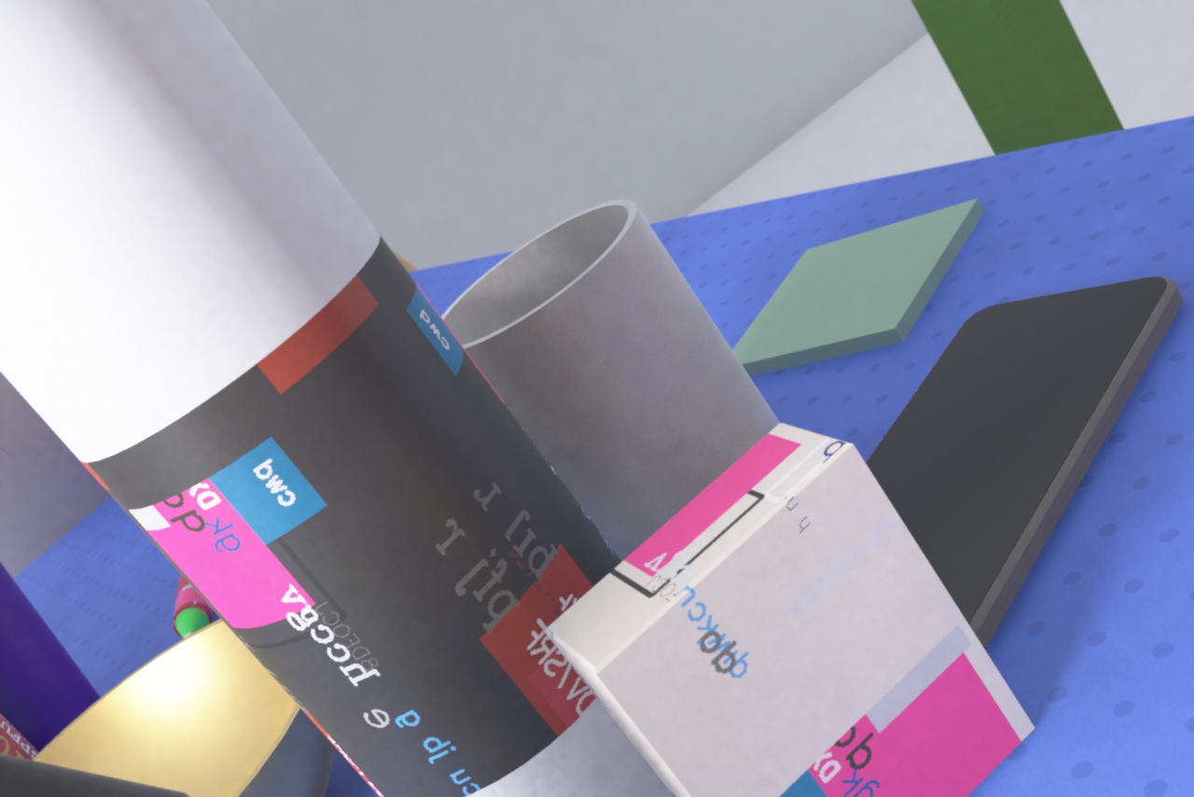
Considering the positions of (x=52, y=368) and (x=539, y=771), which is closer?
(x=52, y=368)

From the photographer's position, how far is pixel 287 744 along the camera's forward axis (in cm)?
40.1

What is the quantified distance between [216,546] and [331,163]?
2786 millimetres

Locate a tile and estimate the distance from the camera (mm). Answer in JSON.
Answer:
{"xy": [856, 291], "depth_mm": 535}

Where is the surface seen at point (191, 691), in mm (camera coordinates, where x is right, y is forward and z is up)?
(-150, 516, -108)

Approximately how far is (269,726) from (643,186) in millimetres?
2785

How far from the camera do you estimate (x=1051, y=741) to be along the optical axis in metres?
0.298

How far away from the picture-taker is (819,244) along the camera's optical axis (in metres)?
0.616

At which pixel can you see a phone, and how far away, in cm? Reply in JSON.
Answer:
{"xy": [1015, 431], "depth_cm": 38.8}

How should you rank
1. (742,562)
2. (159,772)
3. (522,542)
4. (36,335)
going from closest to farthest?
(742,562), (36,335), (522,542), (159,772)

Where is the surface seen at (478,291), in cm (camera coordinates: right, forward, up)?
(-3.9, 46.1, 3.5)

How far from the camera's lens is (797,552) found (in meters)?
0.274

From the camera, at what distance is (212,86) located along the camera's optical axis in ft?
0.966

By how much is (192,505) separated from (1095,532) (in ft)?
0.709

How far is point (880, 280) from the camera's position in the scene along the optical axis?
531 millimetres

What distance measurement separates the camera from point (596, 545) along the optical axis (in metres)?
0.354

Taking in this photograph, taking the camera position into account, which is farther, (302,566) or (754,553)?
(302,566)

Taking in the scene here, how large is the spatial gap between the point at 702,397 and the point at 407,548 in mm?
133

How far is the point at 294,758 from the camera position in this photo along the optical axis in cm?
40.4
